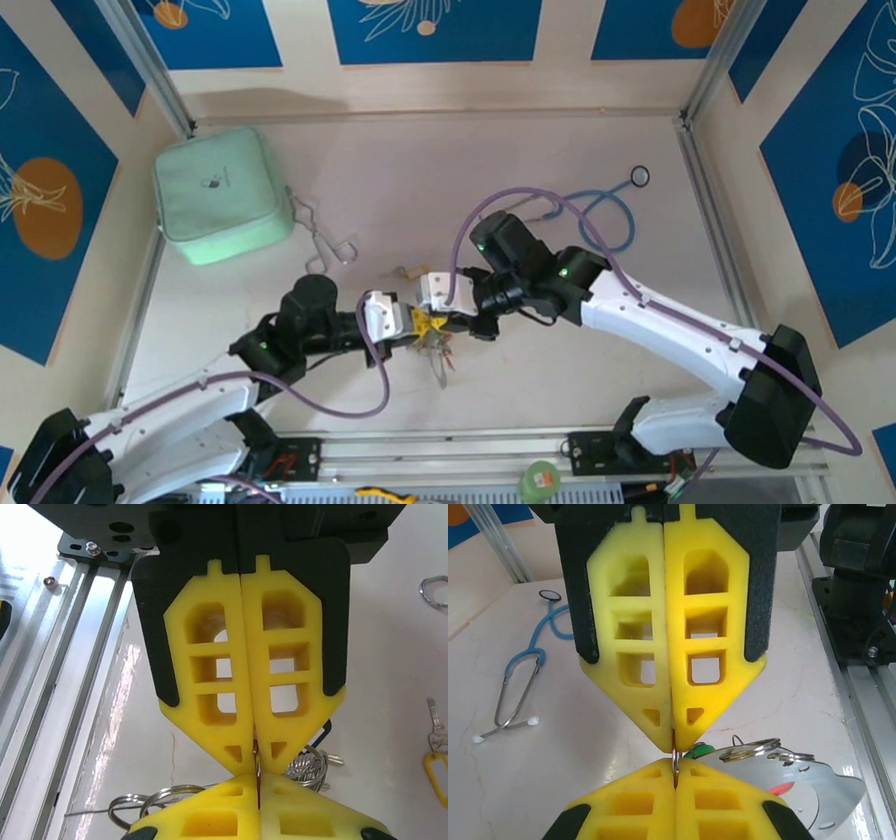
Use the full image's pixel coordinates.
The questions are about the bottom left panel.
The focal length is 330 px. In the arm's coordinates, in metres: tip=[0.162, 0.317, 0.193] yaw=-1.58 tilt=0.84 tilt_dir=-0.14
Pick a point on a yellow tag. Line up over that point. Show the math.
Yellow tag: at (442, 778)
Going straight down, the gripper lands at: (224, 795)
Offset right in the picture ≈ 0.187 m
Offset up in the picture ≈ 0.016 m
Picture right, in the arm's axes = (cos(yaw), sin(yaw)) = (cos(-1.58), sin(-1.58)) = (-0.009, -1.000)
Picture up, in the arm's axes = (-sin(yaw), cos(yaw)) = (1.000, -0.009)
Move = offset right × picture right + offset up × picture up = 0.187 × (-0.009, -1.000) + 0.016 × (1.000, -0.009) = (0.014, -0.187) m
New position = tip + move = (0.162, 0.317) + (0.014, -0.187) = (0.176, 0.130) m
Length of the move = √(0.014² + (-0.187)²) = 0.188 m
Lined up already (within 0.02 m)? 0.188 ≥ 0.02, so no
